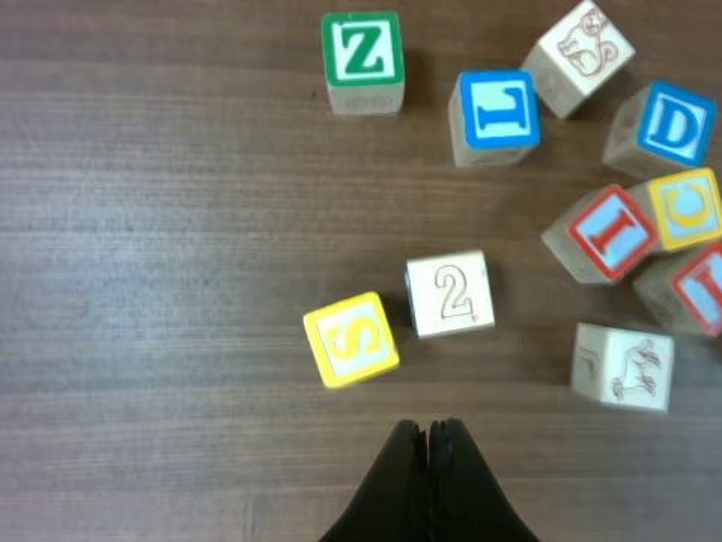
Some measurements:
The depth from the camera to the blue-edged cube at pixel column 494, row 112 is 19 cm.
